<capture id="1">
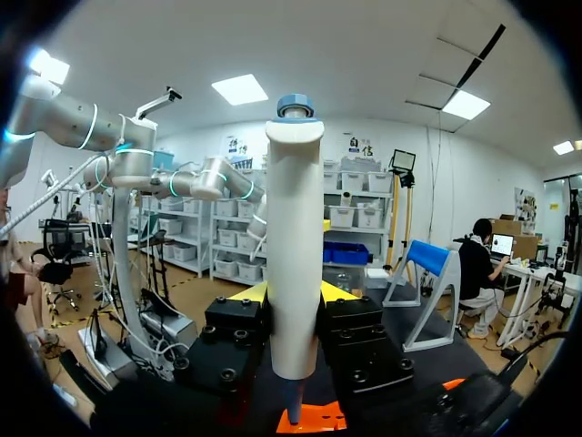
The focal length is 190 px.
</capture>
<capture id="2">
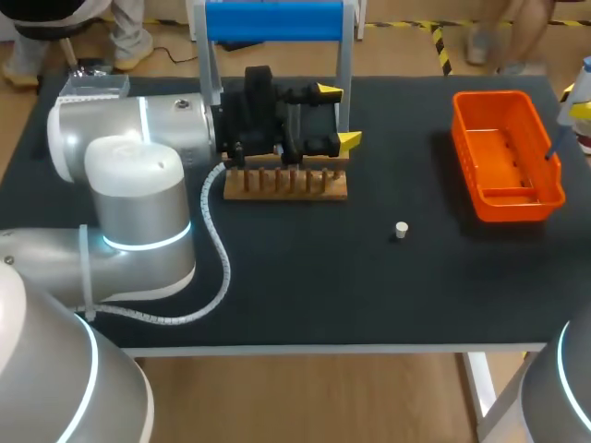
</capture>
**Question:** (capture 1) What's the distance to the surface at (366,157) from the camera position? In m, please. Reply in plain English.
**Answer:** The surface at (366,157) sits about 2.60 m away.

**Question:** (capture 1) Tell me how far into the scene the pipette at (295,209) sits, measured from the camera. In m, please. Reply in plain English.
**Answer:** 0.08 m, roughly.

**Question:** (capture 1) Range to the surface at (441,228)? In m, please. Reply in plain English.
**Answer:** Roughly 2.31 m.

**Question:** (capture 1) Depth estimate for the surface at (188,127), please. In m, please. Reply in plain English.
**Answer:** That's 3.21 m.

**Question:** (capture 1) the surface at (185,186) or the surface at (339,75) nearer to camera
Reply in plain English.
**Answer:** Should be the surface at (185,186).

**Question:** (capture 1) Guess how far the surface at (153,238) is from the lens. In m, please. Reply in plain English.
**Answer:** Looks like 1.40 m.

